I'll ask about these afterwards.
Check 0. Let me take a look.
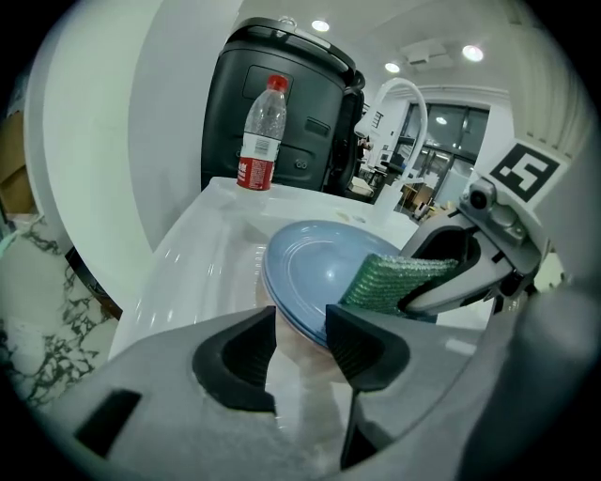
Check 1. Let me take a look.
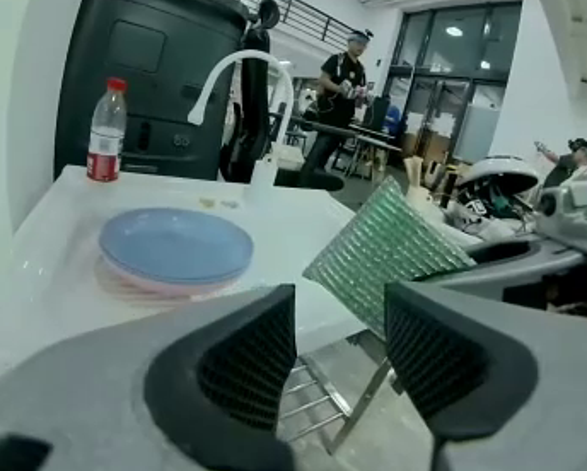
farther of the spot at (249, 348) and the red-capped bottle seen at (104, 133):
red-capped bottle seen at (104, 133)
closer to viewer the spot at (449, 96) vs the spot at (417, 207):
spot at (417, 207)
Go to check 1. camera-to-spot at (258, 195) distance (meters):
0.647
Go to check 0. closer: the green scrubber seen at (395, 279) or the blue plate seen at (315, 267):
green scrubber
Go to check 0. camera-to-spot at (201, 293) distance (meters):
0.107
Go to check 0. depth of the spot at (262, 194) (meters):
0.249
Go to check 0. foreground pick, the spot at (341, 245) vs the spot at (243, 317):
spot at (243, 317)
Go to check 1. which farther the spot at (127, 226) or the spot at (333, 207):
spot at (333, 207)
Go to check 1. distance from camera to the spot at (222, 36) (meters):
0.673
